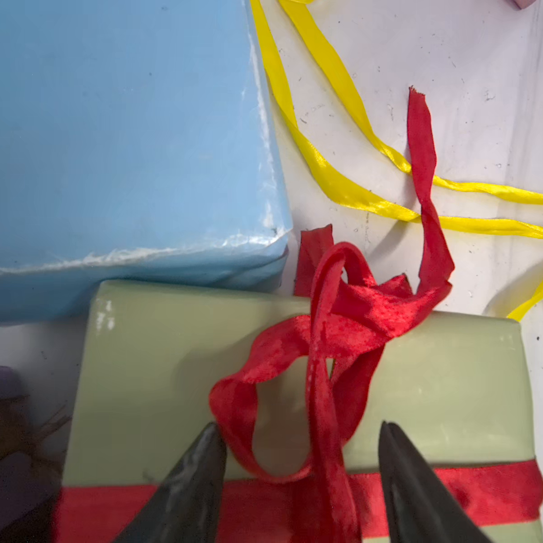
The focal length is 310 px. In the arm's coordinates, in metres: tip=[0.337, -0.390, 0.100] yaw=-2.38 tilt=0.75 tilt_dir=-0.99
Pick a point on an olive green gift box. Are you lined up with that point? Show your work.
Olive green gift box: pixel (444, 375)
Going straight down, the gripper lands at: (308, 440)
Gap right in the picture ~ 0.057 m
Gap up in the picture ~ 0.016 m
Picture right, in the arm's axes = (cos(yaw), sin(yaw)) = (cos(-2.38), sin(-2.38)) = (-0.724, -0.690)
Picture up, in the arm's axes = (-sin(yaw), cos(yaw)) = (0.690, -0.724)
Move = gap right * picture right + gap up * picture up = 0.057 * (-0.724, -0.690) + 0.016 * (0.690, -0.724) = (-0.030, -0.051) m
Target = tip + move = (0.337, -0.390) + (-0.030, -0.051) = (0.307, -0.441) m
Length of the move = sqrt((-0.030)**2 + (-0.051)**2) = 0.059 m
Lined up (within 0.02 m)? 0.059 >= 0.02, so no
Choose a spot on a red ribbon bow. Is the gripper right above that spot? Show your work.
Red ribbon bow: pixel (332, 329)
Going straight down, the gripper lands at: (308, 440)
Gap right in the picture ~ 0.008 m
Gap up in the picture ~ 0.032 m
Picture right, in the arm's axes = (cos(yaw), sin(yaw)) = (cos(-2.38), sin(-2.38)) = (-0.724, -0.690)
Picture up, in the arm's axes = (-sin(yaw), cos(yaw)) = (0.690, -0.724)
Move = gap right * picture right + gap up * picture up = 0.008 * (-0.724, -0.690) + 0.032 * (0.690, -0.724) = (0.016, -0.029) m
Target = tip + move = (0.337, -0.390) + (0.016, -0.029) = (0.353, -0.419) m
Length of the move = sqrt(0.016**2 + (-0.029)**2) = 0.033 m
Lined up (within 0.02 m)? 0.033 >= 0.02, so no
